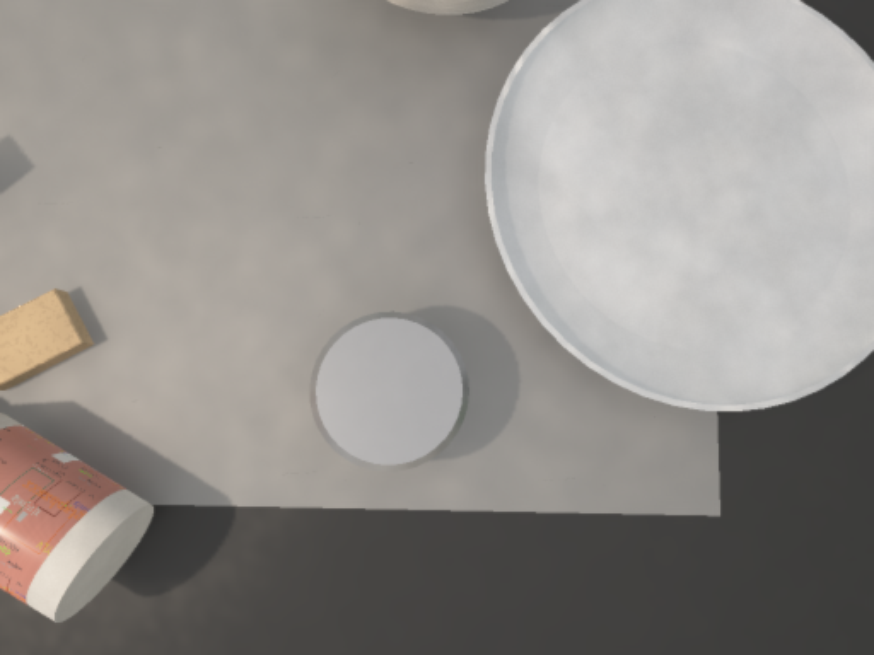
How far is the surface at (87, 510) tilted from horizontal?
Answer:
50°
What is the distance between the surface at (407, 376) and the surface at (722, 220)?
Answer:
8.8 inches
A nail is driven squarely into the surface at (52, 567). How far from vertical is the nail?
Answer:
1°
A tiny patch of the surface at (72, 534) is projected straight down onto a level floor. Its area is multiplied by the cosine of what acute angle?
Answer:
29°
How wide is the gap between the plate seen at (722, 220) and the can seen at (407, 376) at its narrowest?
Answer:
1.9 inches
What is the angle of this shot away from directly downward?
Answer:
8°
